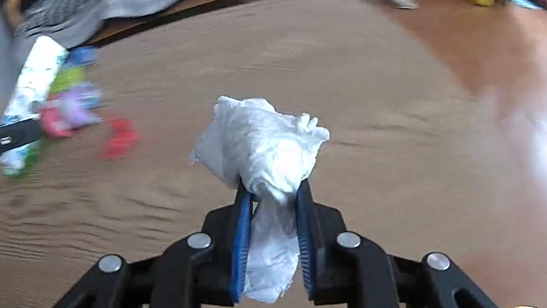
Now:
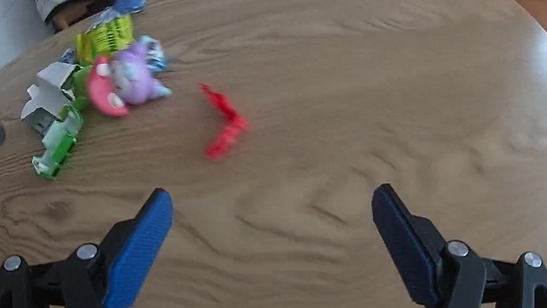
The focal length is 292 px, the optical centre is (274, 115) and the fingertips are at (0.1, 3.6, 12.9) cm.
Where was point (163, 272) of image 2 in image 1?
[70, 230]
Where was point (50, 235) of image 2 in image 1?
[14, 217]
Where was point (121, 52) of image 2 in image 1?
[66, 91]
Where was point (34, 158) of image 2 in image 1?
[6, 167]
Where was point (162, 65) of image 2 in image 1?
[99, 102]
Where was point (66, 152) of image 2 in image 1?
[29, 162]
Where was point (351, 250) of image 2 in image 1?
[185, 213]
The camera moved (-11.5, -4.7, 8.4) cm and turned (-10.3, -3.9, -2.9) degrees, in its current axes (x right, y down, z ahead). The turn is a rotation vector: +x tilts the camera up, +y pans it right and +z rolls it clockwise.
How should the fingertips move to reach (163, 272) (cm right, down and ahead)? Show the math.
Same point in image 1: (70, 230)
Lens distortion: too large to triangulate
Depth by eye ≈ 17.4 cm
Right of the camera ≈ -7.8 cm
Down from the camera ≈ 11.1 cm
From the fingertips = (right, down, depth) − fingertips = (-7.8, 11.1, 17.4) − (0.1, 3.6, 12.9) = (-7.9, 7.5, 4.5) cm
Between the fingers? no
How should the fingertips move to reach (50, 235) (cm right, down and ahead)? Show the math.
Same point in image 1: (14, 217)
Lens distortion: too large to triangulate
Depth by eye ≈ 20.0 cm
Right of the camera ≈ -21.4 cm
Down from the camera ≈ 11.5 cm
From the fingertips = (right, down, depth) − fingertips = (-21.4, 11.5, 20.0) − (0.1, 3.6, 12.9) = (-21.5, 7.9, 7.1) cm
Between the fingers? no
